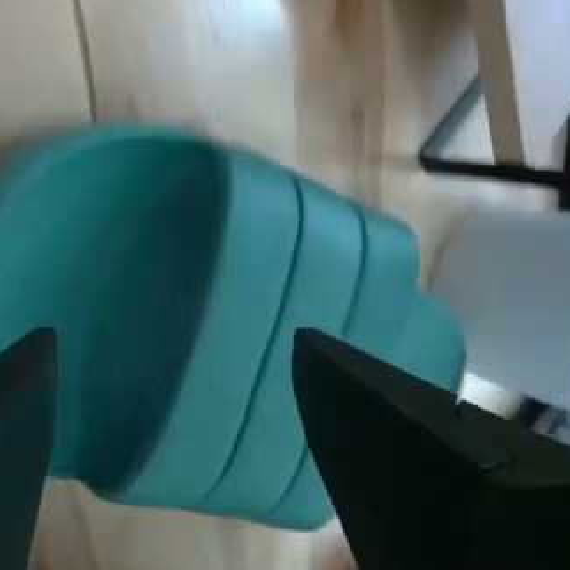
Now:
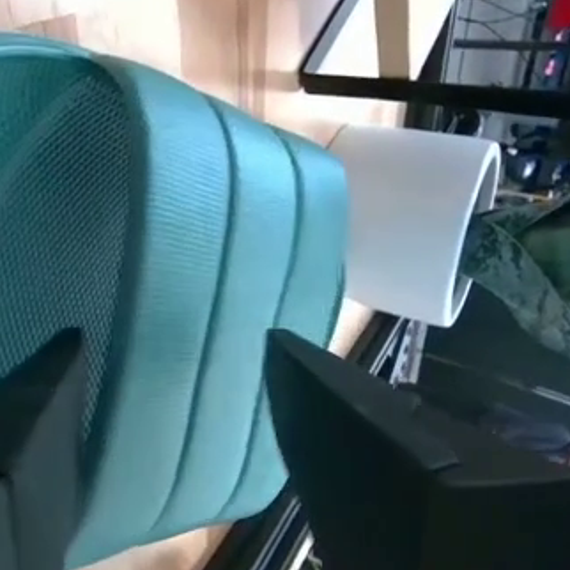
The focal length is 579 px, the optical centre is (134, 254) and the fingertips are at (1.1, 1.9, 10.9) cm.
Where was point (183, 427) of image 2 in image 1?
[239, 421]
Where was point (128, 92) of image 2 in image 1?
[222, 166]
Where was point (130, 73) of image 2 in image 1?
[227, 151]
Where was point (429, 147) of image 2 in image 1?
[561, 229]
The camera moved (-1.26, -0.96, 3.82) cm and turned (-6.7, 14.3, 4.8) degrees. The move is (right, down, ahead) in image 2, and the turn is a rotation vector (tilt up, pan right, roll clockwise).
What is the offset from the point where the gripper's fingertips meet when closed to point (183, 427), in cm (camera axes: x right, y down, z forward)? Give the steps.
Match in image 1: (239, 421)
Lens distortion: small
Without the rotation = (239, 421) rotated by (6.7, -14.3, -4.8) degrees = (103, 344)
Disparity in y = 344 - 427 = -83 px
Pixels from centre = 344 - 254 = 90 px
Depth = (focal length · move down - pixels from centre · move ahead) / disparity = (579 · (-0.96) - 90 · 3.82) / (-83) = (-555.84 - 343.8) / (-83) = -899.64 / (-83) = 10.8 cm
Right of the camera = (x - centre x) · depth / focal length = (183 - 134) · 10.8 / 579 = 0.9 cm
Down from the camera = (y - centre y) · depth / focal length = (427 - 254) · 10.8 / 579 = 3.2 cm
Offset = (right, down, depth) - fingertips = (0.9, 3.2, 10.8) - (1.1, 1.9, 10.9) = (-0.2, 1.3, -0.1) cm
Would the fingertips close on that exact spot? maybe
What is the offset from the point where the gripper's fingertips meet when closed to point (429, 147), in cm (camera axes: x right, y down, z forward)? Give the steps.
Match in image 1: (561, 229)
Lens distortion: small
Without the rotation = (561, 229) rotated by (6.7, -14.3, -4.8) degrees = (368, 142)
Disparity in x = 368 - 429 = -61 px
Pixels from centre = 368 - 134 = 234 px
Depth = (focal length · move right - pixels from centre · move ahead) / disparity = (579 · (-1.26) - 234 · 3.82) / (-61) = (-729.54 - 893.88) / (-61) = -1623.42 / (-61) = 26.6 cm
Right of the camera = (x - centre x) · depth / focal length = (429 - 134) · 26.6 / 579 = 13.6 cm
Down from the camera = (y - centre y) · depth / focal length = (147 - 254) · 26.6 / 579 = -4.9 cm
Offset = (right, down, depth) - fingertips = (13.6, -4.9, 26.6) - (1.1, 1.9, 10.9) = (12.5, -6.8, 15.7) cm
Would the fingertips close on that exact spot? no
